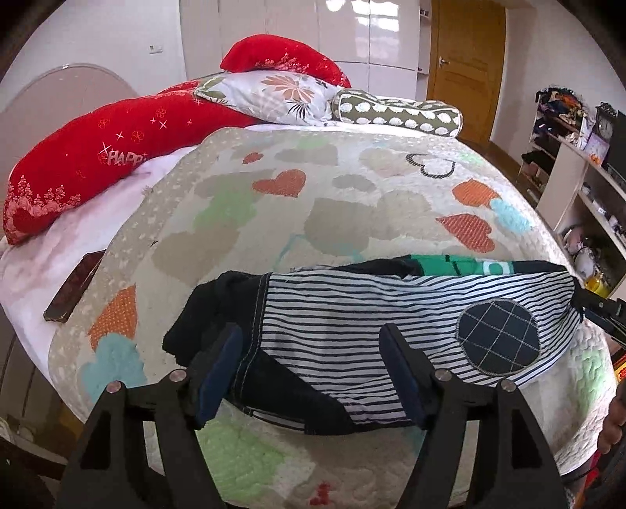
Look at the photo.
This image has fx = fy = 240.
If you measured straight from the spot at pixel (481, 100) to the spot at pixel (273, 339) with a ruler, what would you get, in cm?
326.2
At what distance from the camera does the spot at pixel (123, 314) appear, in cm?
20.9
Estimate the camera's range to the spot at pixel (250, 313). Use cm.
18.5
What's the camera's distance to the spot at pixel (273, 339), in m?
0.175
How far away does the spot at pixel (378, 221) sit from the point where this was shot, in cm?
30.4
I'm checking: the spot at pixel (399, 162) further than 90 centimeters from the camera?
no
